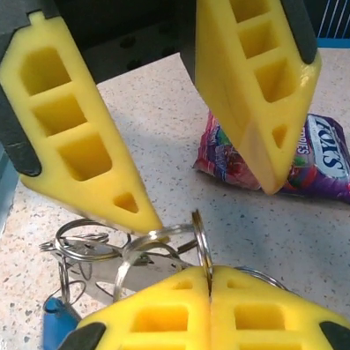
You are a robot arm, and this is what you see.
lateral correction for the purple candy bag at (310,154): right 3.8 inches
the purple candy bag at (310,154) offset from the fingertips along pointing direction: 8.8 inches
